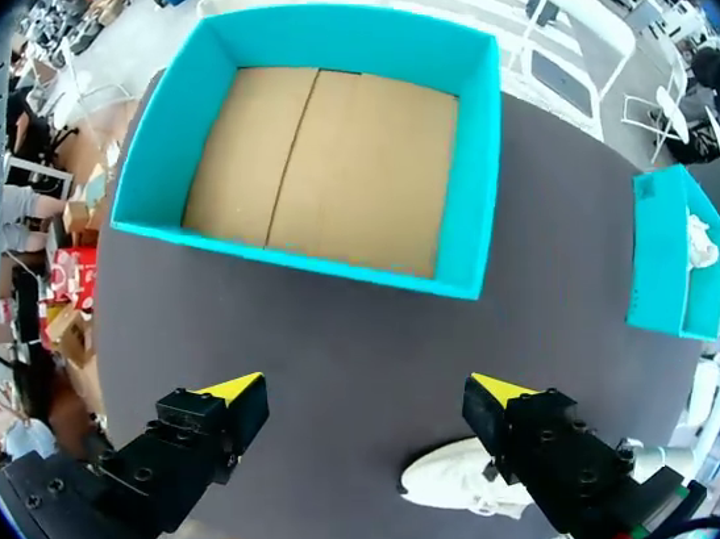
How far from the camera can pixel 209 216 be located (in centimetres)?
34.0

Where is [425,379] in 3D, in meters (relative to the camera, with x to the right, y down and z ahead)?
(0.087, 0.146, 0.342)

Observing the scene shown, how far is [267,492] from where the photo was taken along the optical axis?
13.66 inches

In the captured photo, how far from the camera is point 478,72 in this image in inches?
9.67

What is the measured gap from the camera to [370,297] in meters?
0.34

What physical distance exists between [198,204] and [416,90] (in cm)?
35.1

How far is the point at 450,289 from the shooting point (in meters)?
0.20

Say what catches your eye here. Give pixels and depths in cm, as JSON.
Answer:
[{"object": "box", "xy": [306, 259], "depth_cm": 20.3}]

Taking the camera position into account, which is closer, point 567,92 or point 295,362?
point 295,362

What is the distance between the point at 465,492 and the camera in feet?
0.89

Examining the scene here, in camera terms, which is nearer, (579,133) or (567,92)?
(579,133)

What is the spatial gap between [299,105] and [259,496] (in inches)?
25.10

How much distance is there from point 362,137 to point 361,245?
144 millimetres

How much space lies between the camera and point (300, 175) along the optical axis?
1.108 feet

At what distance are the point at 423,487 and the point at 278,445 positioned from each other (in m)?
0.22

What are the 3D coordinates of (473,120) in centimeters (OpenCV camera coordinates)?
(12.5, -16.8, 26.1)

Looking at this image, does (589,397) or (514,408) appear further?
(589,397)

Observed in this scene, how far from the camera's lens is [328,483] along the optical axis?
1.133ft
